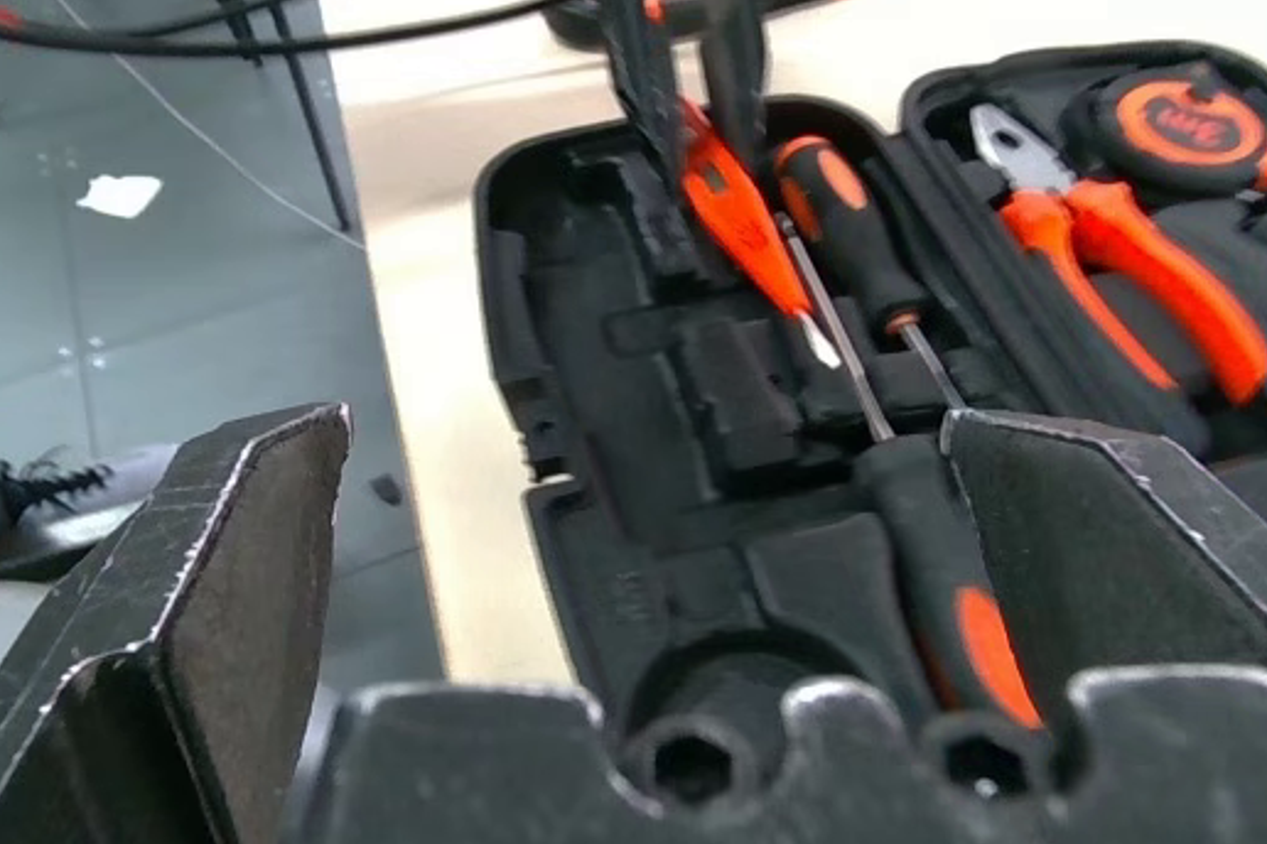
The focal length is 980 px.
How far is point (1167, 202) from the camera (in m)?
0.31
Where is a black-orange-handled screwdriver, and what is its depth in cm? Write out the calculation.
Location: (833, 214)
Endpoints: (847, 291), (900, 259)
Size in the image = √((900 - 847)² + (291 - 259)²) = 62 px
Real size ≈ 1.9 cm
Depth = focal length · real size / size in the image = 980 · 1.9 / 62 = 30.0 cm
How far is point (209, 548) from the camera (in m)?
0.07
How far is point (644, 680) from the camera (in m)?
0.22
